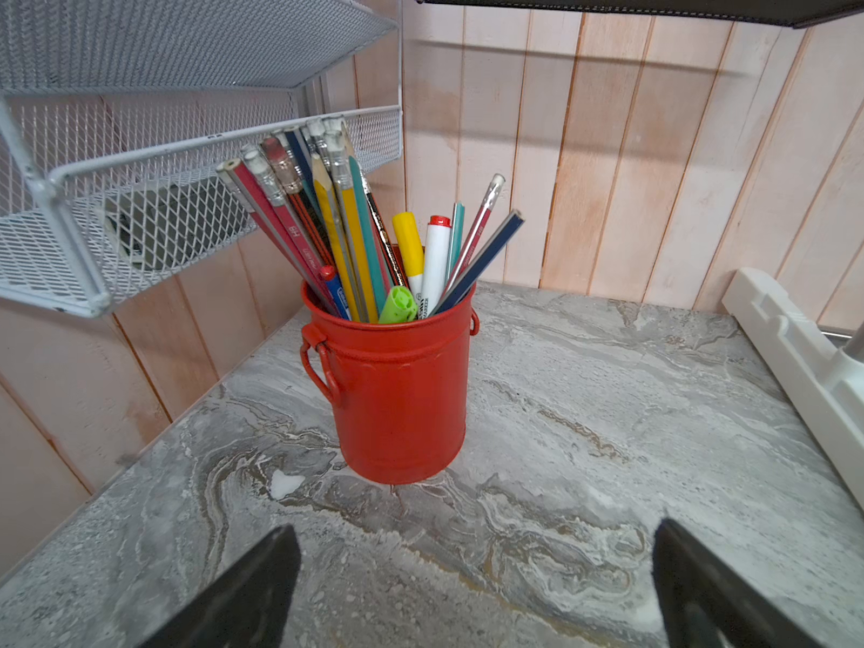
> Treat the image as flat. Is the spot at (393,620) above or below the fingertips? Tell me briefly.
In the image, the spot at (393,620) is below the fingertips.
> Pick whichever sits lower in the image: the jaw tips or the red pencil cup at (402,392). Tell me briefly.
The jaw tips are lower in the image.
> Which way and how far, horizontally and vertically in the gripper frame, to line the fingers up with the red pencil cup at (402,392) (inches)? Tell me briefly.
You'd move 1.5 inches to the left and 1.1 inches down.
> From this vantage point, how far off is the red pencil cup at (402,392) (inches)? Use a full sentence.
The camera is separated from the red pencil cup at (402,392) by 7.6 inches.
